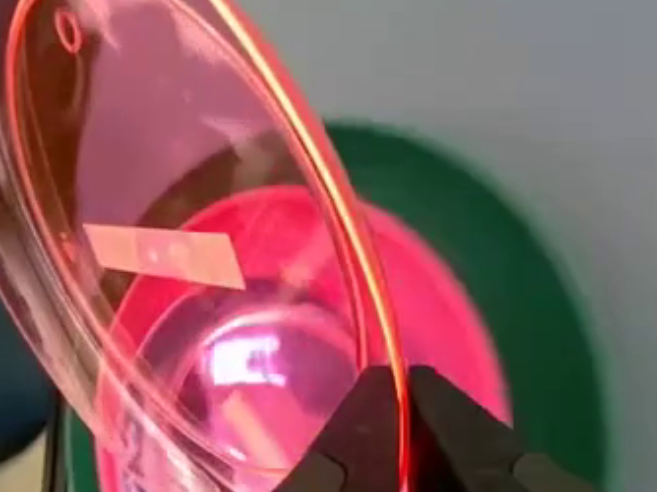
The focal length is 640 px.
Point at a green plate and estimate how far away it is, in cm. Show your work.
Location: (408, 176)
Opposite edges: (391, 131), (607, 450)
Size in pixels = √((607 - 391)² + (450 - 131)²) = 385 px
True size ≈ 14.4 cm
Distance = focal length × true size / size in pixels = 640 × 14.4 / 385 = 23.9 cm
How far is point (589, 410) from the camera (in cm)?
21.8
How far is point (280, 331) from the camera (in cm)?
14.7
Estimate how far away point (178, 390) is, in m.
0.17
